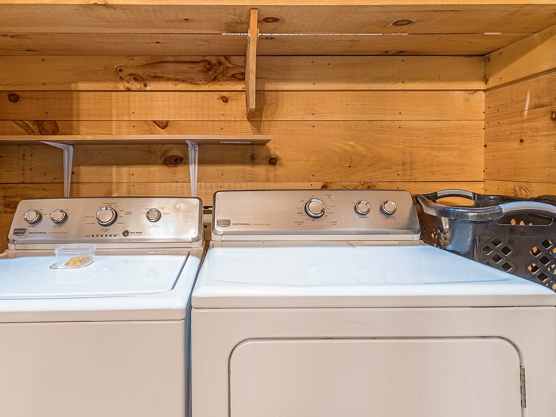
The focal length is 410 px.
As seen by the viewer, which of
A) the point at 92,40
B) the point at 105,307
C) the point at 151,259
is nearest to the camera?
the point at 105,307

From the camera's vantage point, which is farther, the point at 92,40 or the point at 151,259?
the point at 92,40

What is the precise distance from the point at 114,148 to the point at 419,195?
118 centimetres

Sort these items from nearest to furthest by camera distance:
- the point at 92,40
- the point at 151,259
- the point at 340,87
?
the point at 151,259 → the point at 92,40 → the point at 340,87

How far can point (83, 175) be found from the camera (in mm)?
1621

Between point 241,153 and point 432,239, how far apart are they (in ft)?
2.56

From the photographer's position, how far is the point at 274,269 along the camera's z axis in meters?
1.03

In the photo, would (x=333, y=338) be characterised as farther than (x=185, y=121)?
No

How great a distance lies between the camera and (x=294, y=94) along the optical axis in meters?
1.69

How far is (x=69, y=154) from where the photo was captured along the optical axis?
5.15 feet

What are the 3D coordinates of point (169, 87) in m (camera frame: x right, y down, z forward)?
(-0.45, -0.50, 1.62)

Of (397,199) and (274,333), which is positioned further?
(397,199)

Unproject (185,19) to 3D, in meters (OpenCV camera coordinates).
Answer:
(-0.30, -0.62, 1.26)

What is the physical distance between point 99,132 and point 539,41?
1641 mm

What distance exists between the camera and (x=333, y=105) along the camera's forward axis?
1715 millimetres

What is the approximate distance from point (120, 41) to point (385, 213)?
1129 mm

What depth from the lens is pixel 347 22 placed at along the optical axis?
1354 millimetres

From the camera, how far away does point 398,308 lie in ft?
2.86

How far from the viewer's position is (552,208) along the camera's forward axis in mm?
1130

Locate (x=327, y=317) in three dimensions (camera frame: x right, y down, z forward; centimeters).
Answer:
(9, 21, 85)

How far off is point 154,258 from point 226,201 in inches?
13.5

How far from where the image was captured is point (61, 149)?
5.20ft

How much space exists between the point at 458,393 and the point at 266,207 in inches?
29.4
